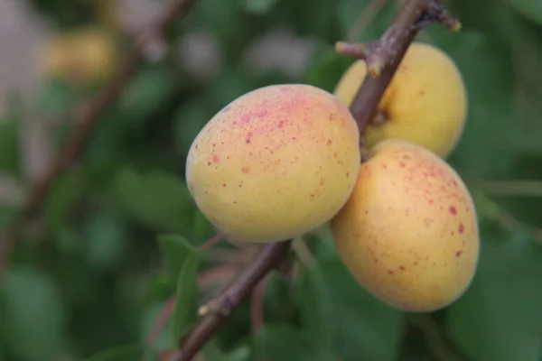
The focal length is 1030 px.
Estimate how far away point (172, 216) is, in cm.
35.8
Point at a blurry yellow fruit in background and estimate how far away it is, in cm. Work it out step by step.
Position in the image: (415, 100)
Edges: (337, 84), (466, 111)
Apparent size = sqrt((466 - 337)^2 + (111 - 84)^2) = 132 px
True size: about 3.9 cm
Depth = focal length * true size / apparent size = 1030 * 3.9 / 132 = 30.4 cm
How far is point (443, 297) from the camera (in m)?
0.279
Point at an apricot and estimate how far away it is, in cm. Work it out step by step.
Position in the image: (275, 163)
Edges: (197, 205), (354, 120)
Apparent size = sqrt((354 - 197)^2 + (205 - 120)^2) = 179 px
True size: about 4.6 cm
Depth = focal length * true size / apparent size = 1030 * 4.6 / 179 = 26.5 cm
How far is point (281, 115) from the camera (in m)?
0.268
